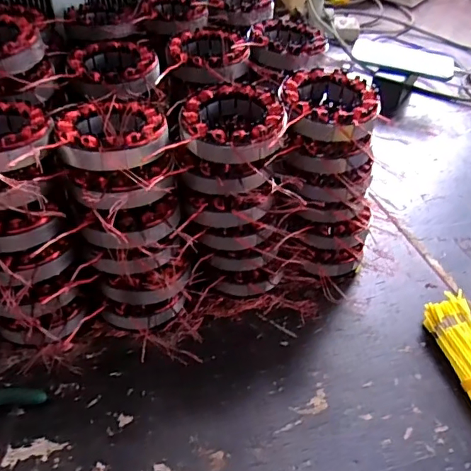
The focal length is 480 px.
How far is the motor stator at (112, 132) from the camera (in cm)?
39.3
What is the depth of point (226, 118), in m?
0.393
